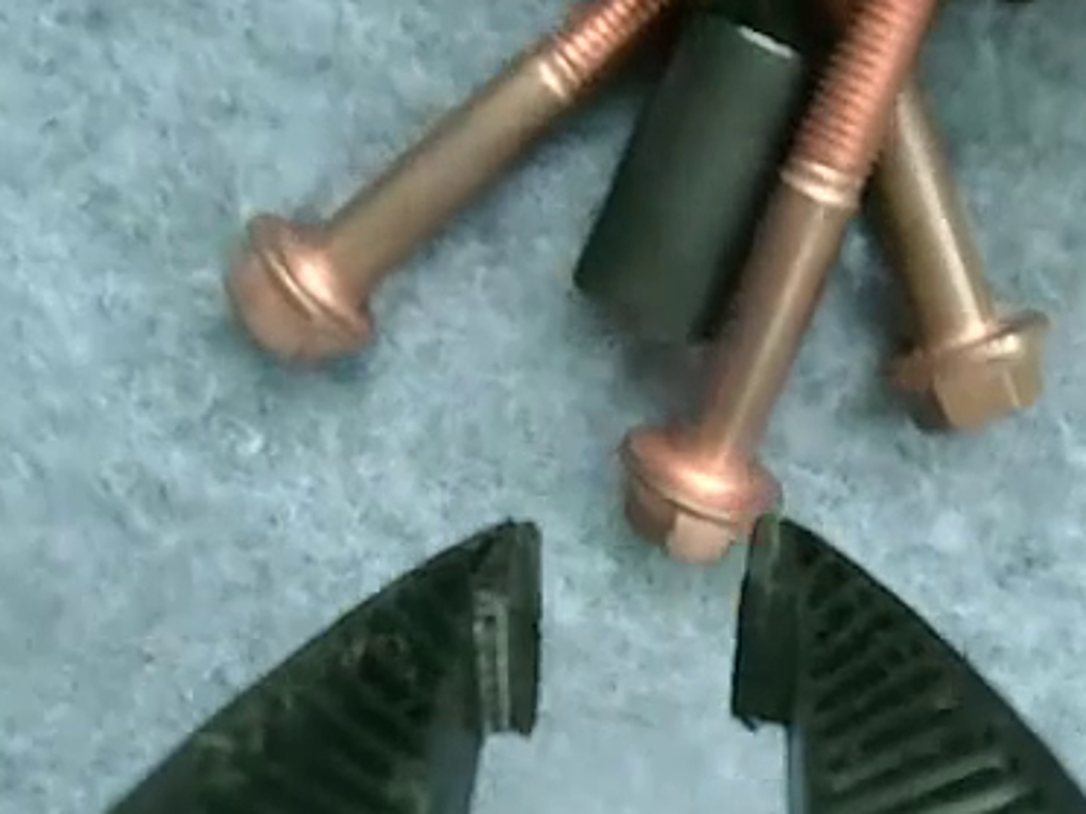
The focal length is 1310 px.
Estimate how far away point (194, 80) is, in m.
0.162
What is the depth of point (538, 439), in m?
0.166
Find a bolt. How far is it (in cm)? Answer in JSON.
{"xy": [702, 485], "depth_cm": 15.0}
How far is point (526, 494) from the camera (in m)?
0.167
